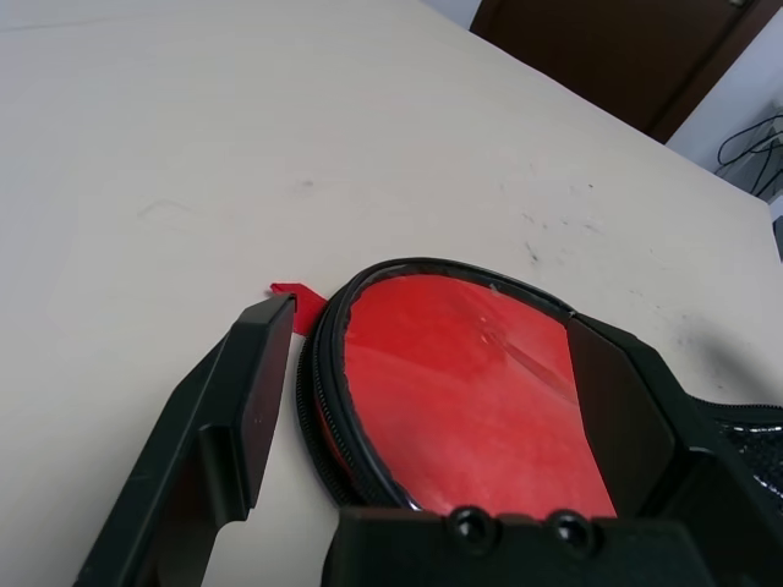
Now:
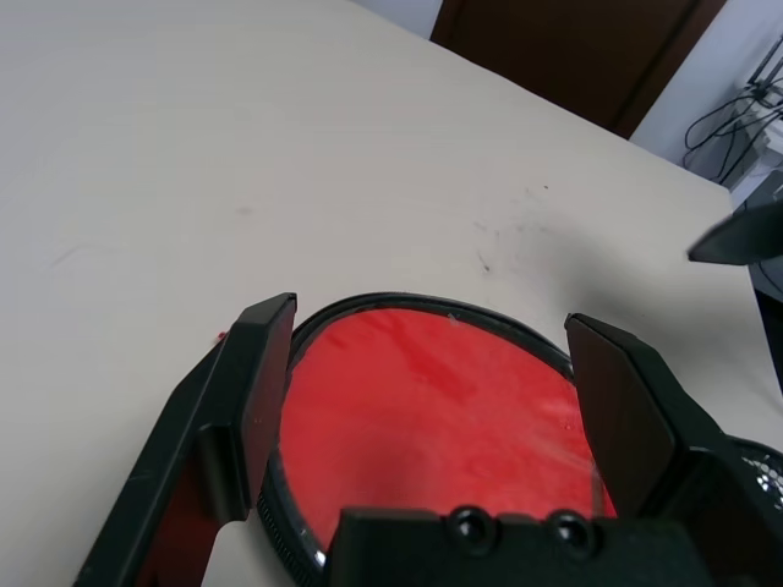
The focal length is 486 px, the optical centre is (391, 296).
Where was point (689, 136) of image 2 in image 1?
[722, 151]
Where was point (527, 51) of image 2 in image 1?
[566, 54]
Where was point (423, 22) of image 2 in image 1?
[464, 15]
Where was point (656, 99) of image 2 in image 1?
[692, 111]
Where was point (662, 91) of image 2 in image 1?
[699, 103]
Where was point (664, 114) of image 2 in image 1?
[700, 127]
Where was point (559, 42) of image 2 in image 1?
[599, 46]
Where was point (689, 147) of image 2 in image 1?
[721, 162]
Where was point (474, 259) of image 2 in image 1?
[522, 248]
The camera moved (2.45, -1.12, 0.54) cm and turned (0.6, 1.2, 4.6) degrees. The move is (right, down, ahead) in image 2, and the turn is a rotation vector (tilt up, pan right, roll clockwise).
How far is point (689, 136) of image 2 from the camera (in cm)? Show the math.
Match in image 1: (722, 151)
Lens distortion: small
Without the rotation = (722, 151) rotated by (-0.6, -1.2, -4.6) degrees = (694, 133)
Shift in x = 694 − 689 = 5 px, too small to triangulate
Depth ≈ 173.2 cm
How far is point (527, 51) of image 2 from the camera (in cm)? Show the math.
Match in image 1: (566, 54)
Lens distortion: small
Without the rotation = (566, 54) rotated by (-0.6, -1.2, -4.6) degrees = (534, 49)
Shift in x = 534 − 527 = 7 px, too small to triangulate
Depth ≈ 168.9 cm
